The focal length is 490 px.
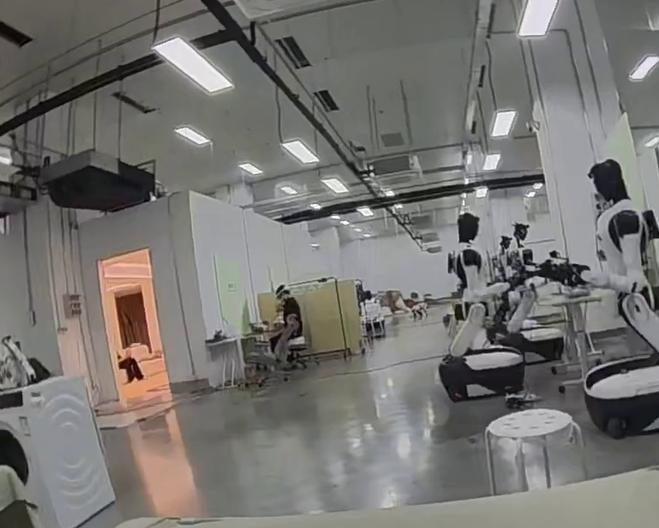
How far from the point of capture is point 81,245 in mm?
8092

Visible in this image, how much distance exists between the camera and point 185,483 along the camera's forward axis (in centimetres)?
310.3

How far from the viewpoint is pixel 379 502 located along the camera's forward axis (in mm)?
2235

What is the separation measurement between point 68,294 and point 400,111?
6.69 metres

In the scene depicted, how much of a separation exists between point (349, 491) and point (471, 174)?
23.119ft

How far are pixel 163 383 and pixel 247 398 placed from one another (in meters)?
2.36

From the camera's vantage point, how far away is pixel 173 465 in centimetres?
365.9

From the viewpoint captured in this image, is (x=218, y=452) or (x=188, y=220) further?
(x=188, y=220)

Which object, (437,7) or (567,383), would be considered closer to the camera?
(567,383)

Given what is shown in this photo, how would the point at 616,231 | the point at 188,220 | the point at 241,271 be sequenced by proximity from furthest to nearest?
the point at 241,271
the point at 188,220
the point at 616,231

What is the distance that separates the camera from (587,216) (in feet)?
18.25

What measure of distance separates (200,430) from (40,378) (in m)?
2.31

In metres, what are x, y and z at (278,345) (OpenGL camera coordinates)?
(-0.843, -1.261, -7.766)

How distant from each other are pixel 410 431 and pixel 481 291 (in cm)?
128.0

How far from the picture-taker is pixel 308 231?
889.9cm

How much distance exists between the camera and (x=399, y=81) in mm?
8652

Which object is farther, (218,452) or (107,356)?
(107,356)

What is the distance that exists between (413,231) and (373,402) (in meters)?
4.19

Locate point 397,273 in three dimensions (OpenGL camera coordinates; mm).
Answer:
(1149, -150, -8312)

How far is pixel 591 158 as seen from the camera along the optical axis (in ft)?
18.36

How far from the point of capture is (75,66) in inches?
245.68

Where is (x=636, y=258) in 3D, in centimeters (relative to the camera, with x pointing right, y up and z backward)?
(155.8, 6.1, -216.3)

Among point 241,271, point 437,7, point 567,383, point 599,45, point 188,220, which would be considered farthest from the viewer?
point 241,271
